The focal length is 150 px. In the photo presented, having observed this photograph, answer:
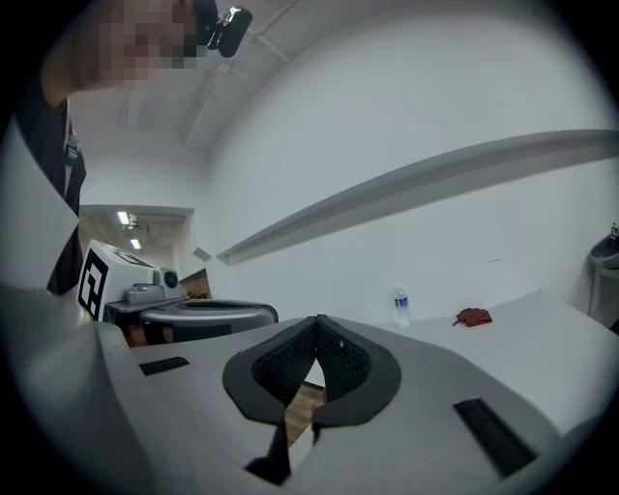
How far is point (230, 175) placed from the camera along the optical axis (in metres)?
1.167

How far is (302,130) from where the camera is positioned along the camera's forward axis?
2.348 feet

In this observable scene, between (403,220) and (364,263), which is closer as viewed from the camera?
(403,220)

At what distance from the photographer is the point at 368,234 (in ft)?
2.338

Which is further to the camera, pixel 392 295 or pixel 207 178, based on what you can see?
pixel 207 178

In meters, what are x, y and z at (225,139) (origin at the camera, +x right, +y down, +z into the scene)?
(-0.947, -1.169, 1.275)

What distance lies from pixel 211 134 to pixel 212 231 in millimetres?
1238

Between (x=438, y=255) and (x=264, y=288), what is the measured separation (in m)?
1.201

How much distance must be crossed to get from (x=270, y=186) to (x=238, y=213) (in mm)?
410

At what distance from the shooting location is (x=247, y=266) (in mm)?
1274

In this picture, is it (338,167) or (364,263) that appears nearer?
(338,167)

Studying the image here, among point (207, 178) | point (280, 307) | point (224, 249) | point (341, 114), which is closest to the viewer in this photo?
point (341, 114)

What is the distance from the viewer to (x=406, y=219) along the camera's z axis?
609 mm

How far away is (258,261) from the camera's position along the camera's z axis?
117.8 cm

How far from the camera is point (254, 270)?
3.997 feet

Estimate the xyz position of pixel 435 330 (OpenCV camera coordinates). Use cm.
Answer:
(55.9, 38.3, 48.2)

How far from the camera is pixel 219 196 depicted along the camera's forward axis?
1.308m

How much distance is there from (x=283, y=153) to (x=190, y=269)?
249.6 centimetres

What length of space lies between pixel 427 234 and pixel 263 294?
1.222 meters

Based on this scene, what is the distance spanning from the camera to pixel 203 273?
174.3 cm

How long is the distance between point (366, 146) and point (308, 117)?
0.435 m

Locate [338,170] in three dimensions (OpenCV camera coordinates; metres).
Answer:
(0.125, -0.336, 0.611)

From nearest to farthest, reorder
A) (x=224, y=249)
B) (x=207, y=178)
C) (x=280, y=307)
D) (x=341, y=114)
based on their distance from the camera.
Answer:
1. (x=341, y=114)
2. (x=280, y=307)
3. (x=224, y=249)
4. (x=207, y=178)
